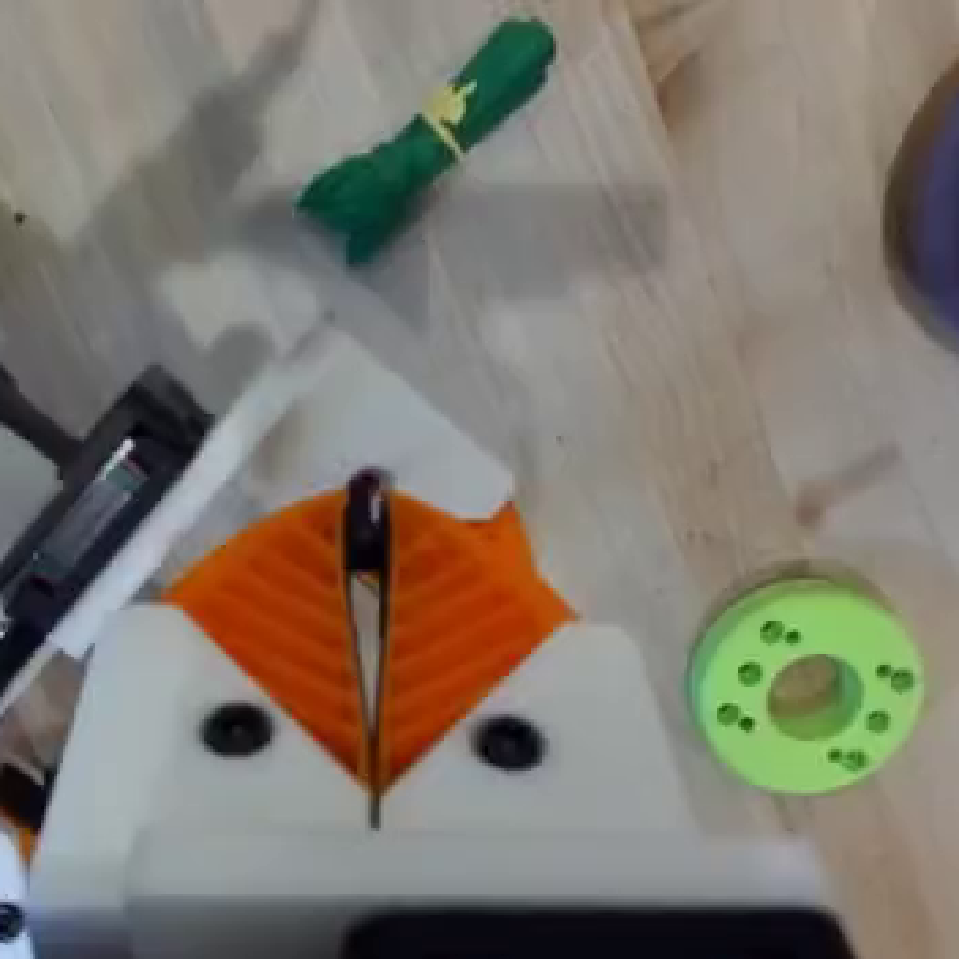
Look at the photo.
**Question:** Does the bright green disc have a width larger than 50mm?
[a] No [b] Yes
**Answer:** [b]

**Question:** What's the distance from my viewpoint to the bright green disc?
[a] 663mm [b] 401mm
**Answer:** [b]

